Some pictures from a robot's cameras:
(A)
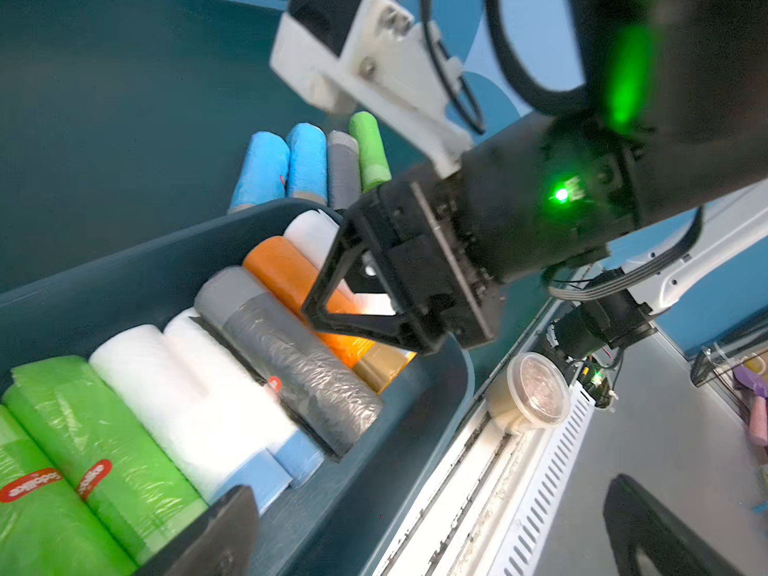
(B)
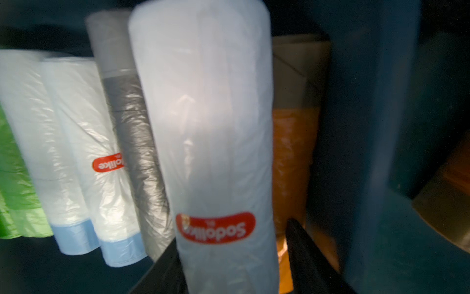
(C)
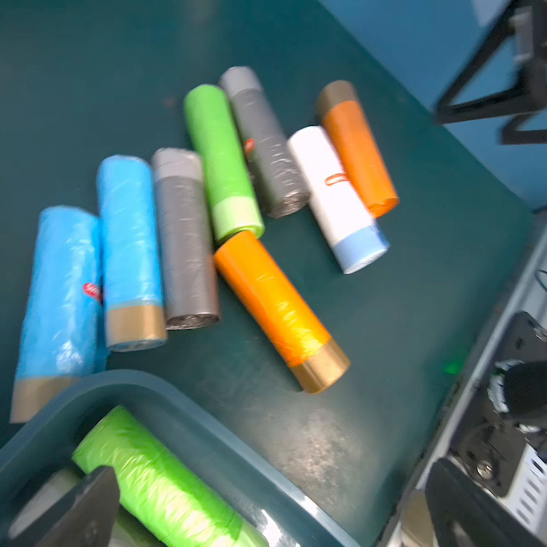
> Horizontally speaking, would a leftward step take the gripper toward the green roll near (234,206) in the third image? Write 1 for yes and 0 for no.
1
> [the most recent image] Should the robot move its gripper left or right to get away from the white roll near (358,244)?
left
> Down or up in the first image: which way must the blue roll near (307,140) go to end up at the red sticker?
down
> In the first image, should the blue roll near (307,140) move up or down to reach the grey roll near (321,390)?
down
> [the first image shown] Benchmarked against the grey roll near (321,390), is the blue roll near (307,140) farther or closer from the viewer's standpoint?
farther
